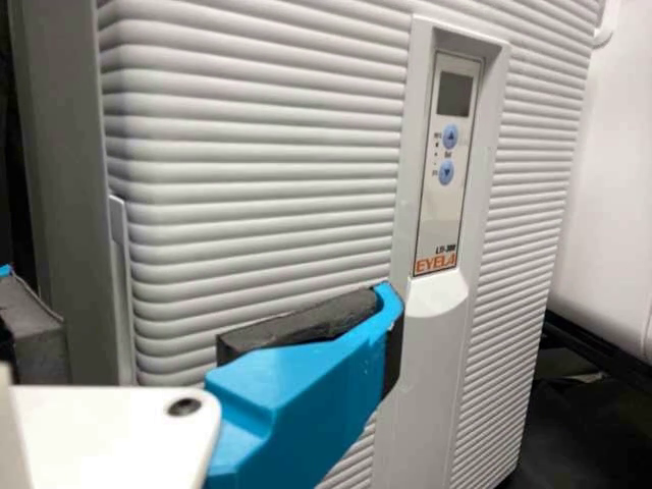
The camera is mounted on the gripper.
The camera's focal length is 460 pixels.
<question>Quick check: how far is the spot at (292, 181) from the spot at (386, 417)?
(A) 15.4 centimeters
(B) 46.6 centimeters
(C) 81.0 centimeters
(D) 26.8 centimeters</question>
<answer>A</answer>
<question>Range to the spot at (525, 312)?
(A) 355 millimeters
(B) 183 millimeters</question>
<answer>A</answer>
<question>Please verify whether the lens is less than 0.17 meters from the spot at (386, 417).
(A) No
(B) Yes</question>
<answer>A</answer>
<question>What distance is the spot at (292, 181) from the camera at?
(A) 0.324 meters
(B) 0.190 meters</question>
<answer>B</answer>
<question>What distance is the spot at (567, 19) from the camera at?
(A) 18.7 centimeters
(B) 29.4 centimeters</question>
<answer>B</answer>
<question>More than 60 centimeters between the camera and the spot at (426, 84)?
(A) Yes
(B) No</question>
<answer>B</answer>
